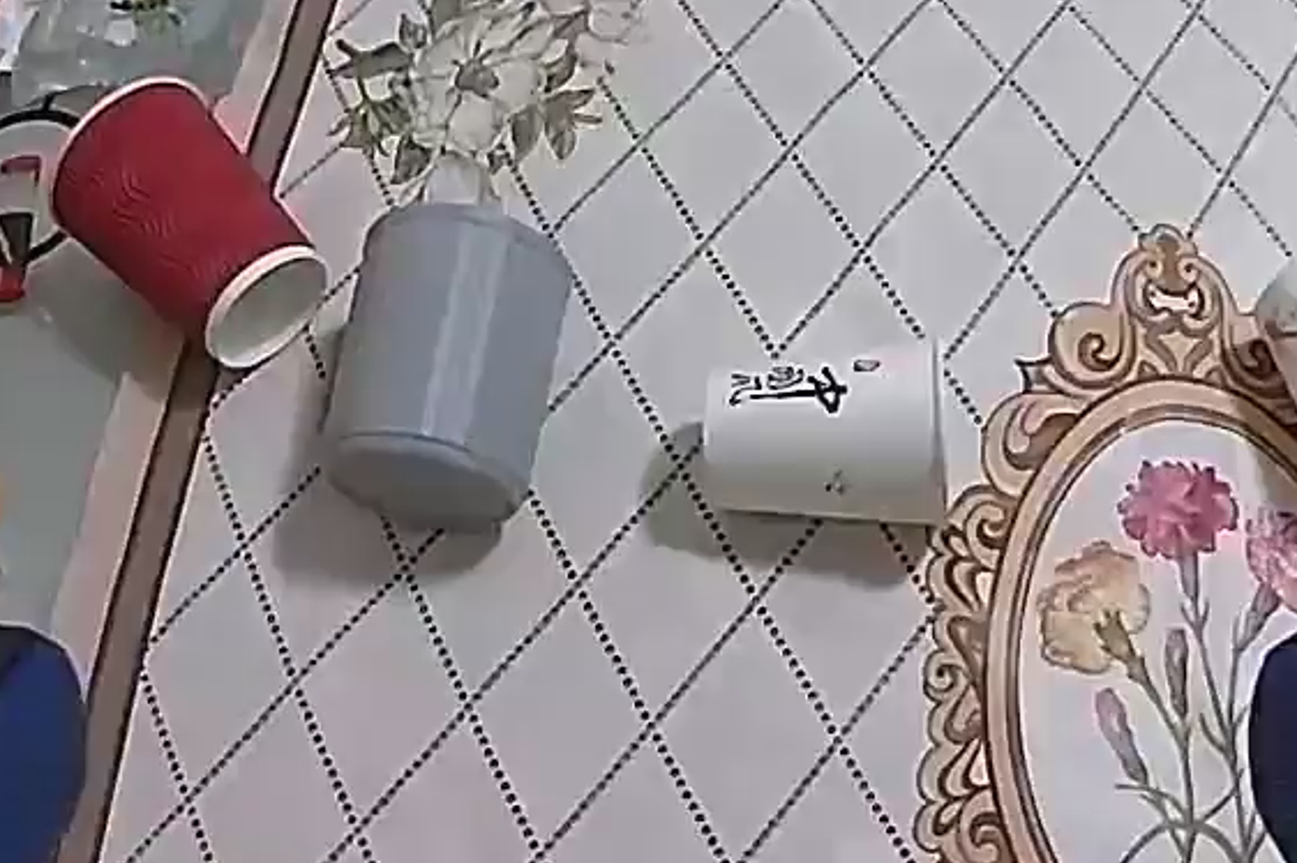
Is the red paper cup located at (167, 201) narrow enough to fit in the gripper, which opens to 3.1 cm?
nope
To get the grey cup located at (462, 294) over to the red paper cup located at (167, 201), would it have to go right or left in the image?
left
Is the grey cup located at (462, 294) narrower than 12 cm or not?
yep
